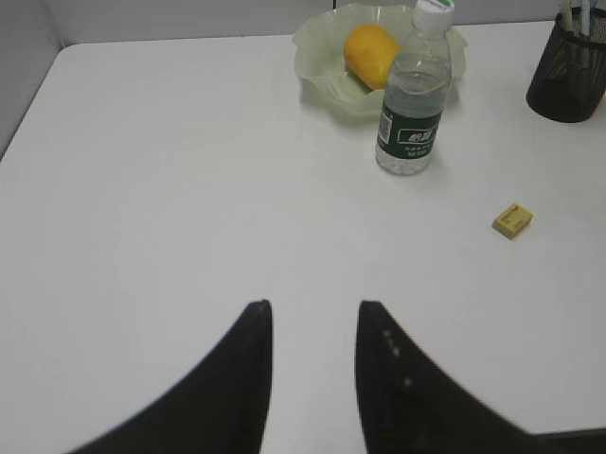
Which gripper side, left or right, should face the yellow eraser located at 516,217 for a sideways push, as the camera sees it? right
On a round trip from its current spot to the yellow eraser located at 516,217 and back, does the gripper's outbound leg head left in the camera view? no
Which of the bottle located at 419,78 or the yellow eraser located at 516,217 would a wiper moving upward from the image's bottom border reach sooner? the yellow eraser
